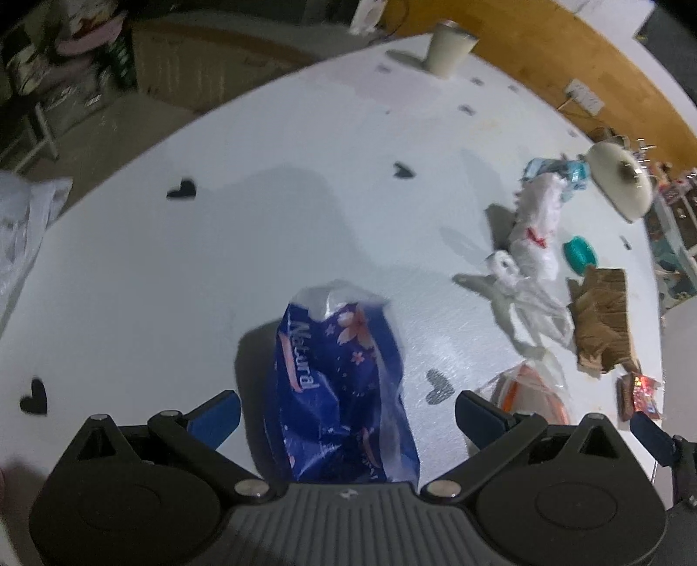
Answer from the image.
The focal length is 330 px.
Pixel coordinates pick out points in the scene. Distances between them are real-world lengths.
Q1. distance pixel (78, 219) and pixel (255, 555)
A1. Best guess: 29.6 cm.

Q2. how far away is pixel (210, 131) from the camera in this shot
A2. Estimated at 27.0 cm.

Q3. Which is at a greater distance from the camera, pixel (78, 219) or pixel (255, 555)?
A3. Pixel (78, 219), by depth.

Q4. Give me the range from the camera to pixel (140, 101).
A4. 126.5 cm, roughly.

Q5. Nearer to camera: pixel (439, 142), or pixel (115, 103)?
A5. Pixel (439, 142) is nearer.

